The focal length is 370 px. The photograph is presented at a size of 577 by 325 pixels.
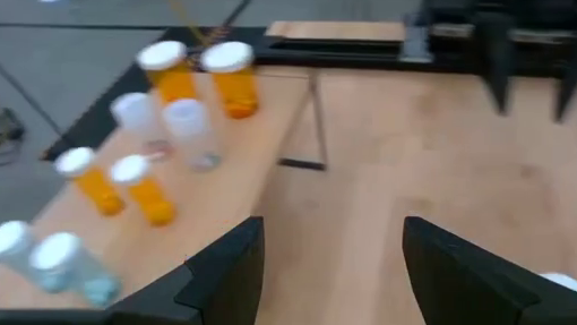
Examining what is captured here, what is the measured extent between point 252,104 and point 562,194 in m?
0.384

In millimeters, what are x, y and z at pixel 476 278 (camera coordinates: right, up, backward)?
(35, -22, -66)

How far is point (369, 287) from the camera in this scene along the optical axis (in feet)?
1.274

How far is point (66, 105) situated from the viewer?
235.5 centimetres

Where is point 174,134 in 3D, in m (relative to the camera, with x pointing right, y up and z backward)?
(-0.098, 0.024, -0.320)

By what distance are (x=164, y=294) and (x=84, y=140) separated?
2294mm

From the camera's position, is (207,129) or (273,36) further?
(273,36)

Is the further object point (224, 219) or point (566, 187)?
point (566, 187)

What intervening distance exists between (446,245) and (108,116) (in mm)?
2403

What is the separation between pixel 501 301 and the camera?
0.194 feet

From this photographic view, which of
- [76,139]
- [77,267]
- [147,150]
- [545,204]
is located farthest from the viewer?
[76,139]

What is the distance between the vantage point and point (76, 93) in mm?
2447

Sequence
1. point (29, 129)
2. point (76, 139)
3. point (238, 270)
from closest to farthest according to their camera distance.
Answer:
point (238, 270) < point (76, 139) < point (29, 129)

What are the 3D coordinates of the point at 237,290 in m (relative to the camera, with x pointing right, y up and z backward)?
(-0.011, -0.027, -0.078)

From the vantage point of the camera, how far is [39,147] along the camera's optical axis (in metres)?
2.093

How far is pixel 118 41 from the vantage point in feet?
9.506

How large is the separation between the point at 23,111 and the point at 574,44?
9.430 ft

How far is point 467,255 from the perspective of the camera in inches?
3.00

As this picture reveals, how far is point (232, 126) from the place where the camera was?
0.381 m

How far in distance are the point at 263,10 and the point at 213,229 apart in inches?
113.23

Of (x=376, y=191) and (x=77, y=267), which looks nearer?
(x=77, y=267)

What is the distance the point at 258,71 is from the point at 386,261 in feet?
1.531

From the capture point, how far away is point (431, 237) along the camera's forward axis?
0.286 ft
